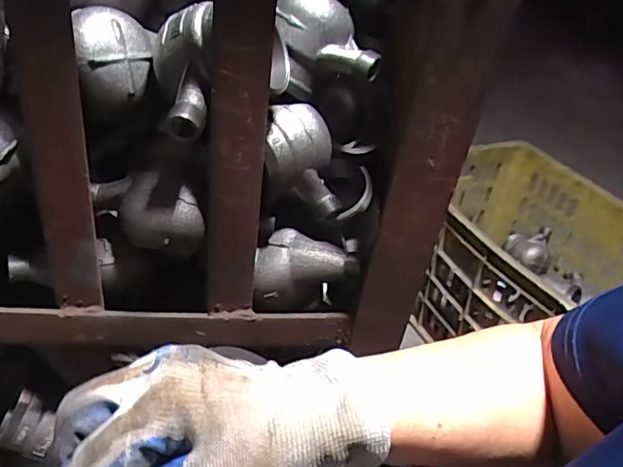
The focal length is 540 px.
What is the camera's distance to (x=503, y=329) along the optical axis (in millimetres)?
368

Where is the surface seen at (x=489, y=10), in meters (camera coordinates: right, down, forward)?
(0.109, -0.138, 0.338)

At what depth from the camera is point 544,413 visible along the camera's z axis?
0.324 metres

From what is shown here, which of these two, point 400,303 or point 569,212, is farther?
point 569,212

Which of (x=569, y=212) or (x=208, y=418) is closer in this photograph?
(x=208, y=418)

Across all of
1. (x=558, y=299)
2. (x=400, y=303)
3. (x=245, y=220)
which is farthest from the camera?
(x=558, y=299)

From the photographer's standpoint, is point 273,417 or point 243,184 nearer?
point 273,417

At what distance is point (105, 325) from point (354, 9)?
34.6 centimetres

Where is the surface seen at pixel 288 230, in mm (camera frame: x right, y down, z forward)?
(-21, -3, 475)

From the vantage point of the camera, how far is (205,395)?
22.5cm

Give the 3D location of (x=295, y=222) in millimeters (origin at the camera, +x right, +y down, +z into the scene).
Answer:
(-15, -10, 473)

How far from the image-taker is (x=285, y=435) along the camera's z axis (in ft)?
0.766

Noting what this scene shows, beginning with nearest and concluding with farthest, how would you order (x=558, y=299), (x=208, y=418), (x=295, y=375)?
(x=208, y=418) < (x=295, y=375) < (x=558, y=299)

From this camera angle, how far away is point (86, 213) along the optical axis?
401 mm

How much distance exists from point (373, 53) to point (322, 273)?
18.6 cm

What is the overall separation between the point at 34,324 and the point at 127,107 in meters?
0.212

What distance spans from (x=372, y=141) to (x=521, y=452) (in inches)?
12.02

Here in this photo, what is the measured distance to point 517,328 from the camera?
36.8 cm

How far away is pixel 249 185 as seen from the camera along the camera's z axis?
40.1 cm

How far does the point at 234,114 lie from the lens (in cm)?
36.4

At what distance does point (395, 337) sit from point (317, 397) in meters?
0.251

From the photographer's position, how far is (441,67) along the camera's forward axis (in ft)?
1.117

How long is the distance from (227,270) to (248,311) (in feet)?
0.164
